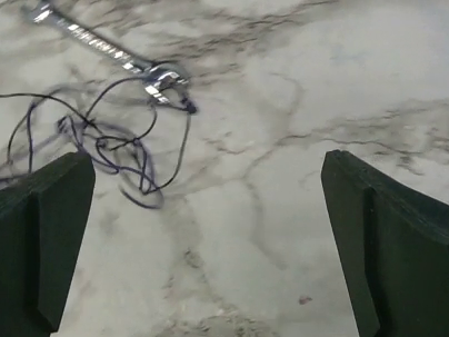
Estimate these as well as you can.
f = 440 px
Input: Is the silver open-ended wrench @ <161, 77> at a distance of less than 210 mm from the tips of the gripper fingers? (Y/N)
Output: Y
